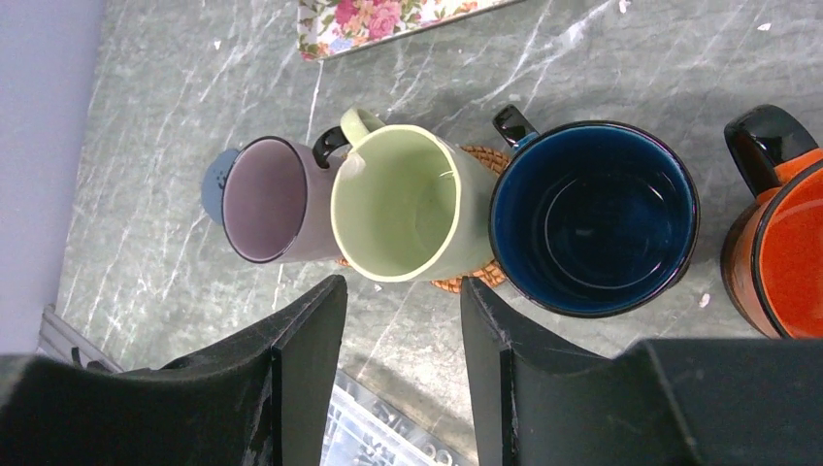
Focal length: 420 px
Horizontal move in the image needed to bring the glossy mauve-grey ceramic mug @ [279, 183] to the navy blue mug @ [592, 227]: right.
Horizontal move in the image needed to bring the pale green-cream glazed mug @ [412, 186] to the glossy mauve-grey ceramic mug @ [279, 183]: left.
